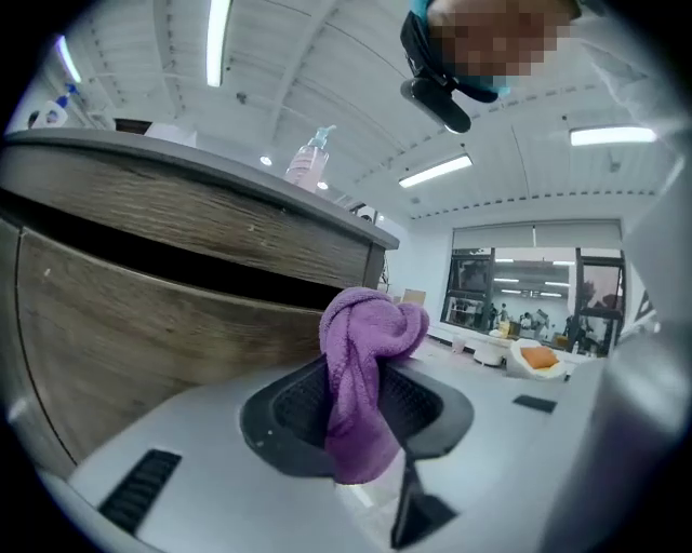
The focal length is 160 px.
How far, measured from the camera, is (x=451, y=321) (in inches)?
125.91

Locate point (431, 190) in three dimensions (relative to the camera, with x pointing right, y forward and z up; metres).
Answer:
(1.701, 2.881, 1.683)

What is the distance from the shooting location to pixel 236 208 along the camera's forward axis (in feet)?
0.309

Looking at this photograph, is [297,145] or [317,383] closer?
[317,383]

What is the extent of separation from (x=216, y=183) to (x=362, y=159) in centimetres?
323.6

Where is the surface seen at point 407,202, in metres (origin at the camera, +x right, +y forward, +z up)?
(1.402, 3.563, 1.688)

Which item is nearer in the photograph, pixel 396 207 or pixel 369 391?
pixel 369 391

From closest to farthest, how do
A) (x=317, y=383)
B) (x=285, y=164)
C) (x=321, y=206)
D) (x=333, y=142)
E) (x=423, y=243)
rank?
(x=317, y=383)
(x=321, y=206)
(x=333, y=142)
(x=285, y=164)
(x=423, y=243)

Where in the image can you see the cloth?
(366, 372)

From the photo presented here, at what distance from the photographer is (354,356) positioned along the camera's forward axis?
87mm

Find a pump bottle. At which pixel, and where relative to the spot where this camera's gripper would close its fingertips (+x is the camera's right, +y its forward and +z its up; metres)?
(307, 161), offset (-0.066, 0.096, 0.216)

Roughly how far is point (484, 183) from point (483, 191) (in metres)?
0.264

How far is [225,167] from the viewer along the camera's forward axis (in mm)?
82

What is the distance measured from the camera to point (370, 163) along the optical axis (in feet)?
8.723

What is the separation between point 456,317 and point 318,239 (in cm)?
397.9

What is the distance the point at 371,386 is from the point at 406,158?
3.046 meters

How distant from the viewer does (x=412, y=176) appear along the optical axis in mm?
2240

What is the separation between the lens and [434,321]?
339.6 cm

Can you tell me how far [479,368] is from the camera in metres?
1.666
